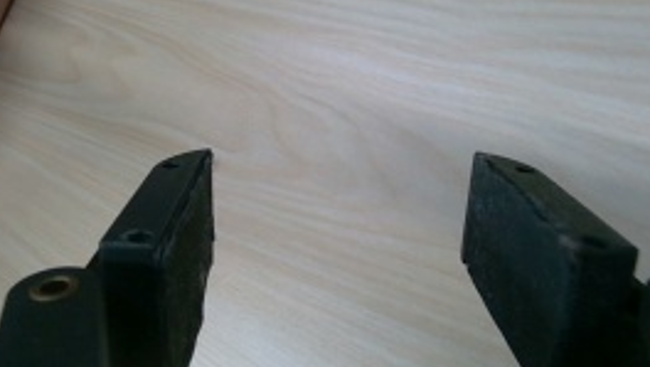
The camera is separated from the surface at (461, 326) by 166 mm.
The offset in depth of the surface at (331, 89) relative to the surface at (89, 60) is -64 mm.
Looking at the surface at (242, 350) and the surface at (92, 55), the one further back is the surface at (92, 55).
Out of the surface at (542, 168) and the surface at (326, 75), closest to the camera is the surface at (542, 168).
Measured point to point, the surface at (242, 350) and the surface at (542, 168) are 118 mm apart.
